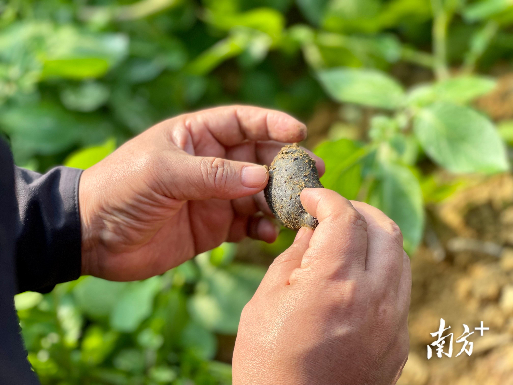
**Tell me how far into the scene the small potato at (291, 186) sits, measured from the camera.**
Approximately 39.9 centimeters.

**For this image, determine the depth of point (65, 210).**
Approximately 42.3 centimeters.

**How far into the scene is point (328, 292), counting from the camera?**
Approximately 34.9 centimeters.

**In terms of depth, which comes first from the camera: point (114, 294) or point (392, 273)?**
Point (392, 273).

